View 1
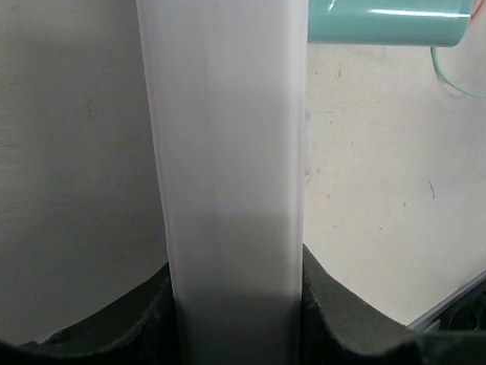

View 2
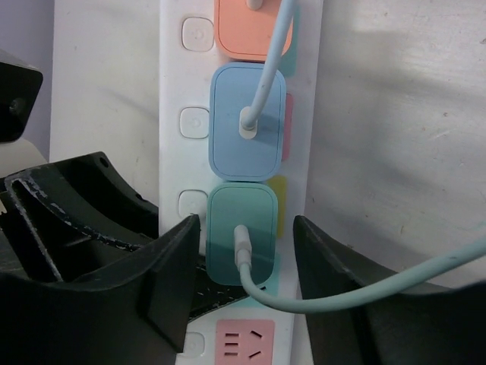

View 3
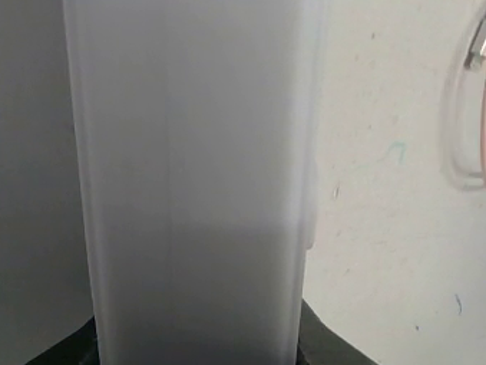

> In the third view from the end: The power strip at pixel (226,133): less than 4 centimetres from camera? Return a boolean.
false
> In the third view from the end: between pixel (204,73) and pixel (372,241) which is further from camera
pixel (372,241)
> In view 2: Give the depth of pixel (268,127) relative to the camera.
approximately 13.5 centimetres
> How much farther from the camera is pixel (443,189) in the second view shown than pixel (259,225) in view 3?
6.5 centimetres
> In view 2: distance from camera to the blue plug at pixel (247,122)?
approximately 13.0 centimetres
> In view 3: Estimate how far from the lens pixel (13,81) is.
approximately 11.7 centimetres
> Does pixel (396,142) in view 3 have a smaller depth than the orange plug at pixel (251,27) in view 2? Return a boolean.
false
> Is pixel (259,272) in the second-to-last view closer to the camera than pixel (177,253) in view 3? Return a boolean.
false
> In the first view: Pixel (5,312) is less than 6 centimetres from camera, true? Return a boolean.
false
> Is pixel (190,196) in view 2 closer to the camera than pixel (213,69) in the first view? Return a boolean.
false
